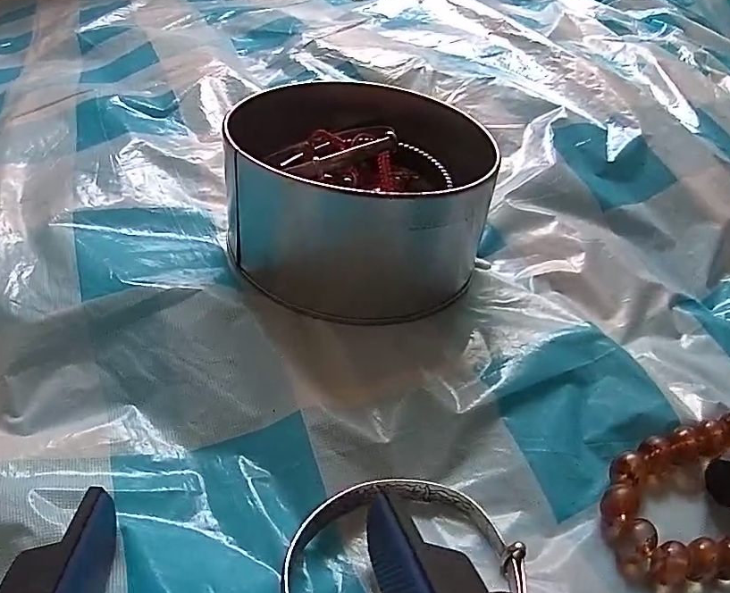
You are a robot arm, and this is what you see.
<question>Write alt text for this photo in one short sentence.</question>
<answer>A gripper reaches toward a silver bangle near a metal tin and amber beads on a shiny checked covering.</answer>
<question>Which is nearer to the camera, would you say: the spot at pixel (582, 70) or the tin at (356, 245)? Tell me briefly.</question>
<answer>The tin at (356, 245), it seems.</answer>
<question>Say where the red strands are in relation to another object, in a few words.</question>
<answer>Inside the round metal container</answer>
<question>Give me the range from the camera to the spot at pixel (62, 280). Tell me briefly.</question>
<answer>The camera is 6.5 inches from the spot at pixel (62, 280).</answer>
<question>What's the depth of the spot at pixel (222, 64) in this frame? Tell me briefly.</question>
<answer>12.0 inches or so.</answer>
<question>Could you estimate how far the plastic sheet at (151, 351) is from the camera? Tell me briefly.</question>
<answer>Roughly 6.1 inches.</answer>
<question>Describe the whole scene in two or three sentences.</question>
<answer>An open, round metal tin holding red strands and silvery pieces stands on a surface covered with crinkled, shiny plastic over a teal and whitish checked pattern. In front of it lies a silver-coloured bangle, with a string of amber-brown beads at the right edge. Two dark blue and black gripper fingers reach in from the bottom of the view.</answer>
